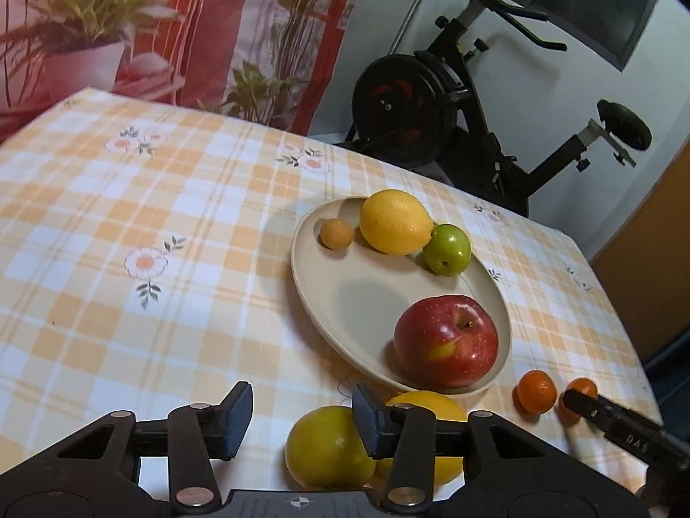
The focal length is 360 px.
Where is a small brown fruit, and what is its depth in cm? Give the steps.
Position in the image: (336, 234)
Opposite edges: (319, 234), (353, 234)
Size in the image = 353 - 319 = 34 px
Actual size ≈ 2.7 cm
Depth = focal length * actual size / size in the image = 360 * 2.7 / 34 = 28.6 cm
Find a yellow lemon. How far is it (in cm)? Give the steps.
Position in the image: (394, 221)
Opposite edges: (375, 193), (413, 251)
Size in the image = sqrt((413 - 375)^2 + (251 - 193)^2) = 69 px
Actual size ≈ 5.8 cm
Depth = focal length * actual size / size in the image = 360 * 5.8 / 69 = 30.3 cm
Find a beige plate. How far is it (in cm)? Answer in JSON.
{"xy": [354, 293], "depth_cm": 27.2}
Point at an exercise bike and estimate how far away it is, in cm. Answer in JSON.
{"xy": [408, 100], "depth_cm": 115.1}
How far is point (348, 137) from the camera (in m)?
1.53
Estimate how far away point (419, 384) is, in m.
0.22
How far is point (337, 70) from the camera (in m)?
1.27
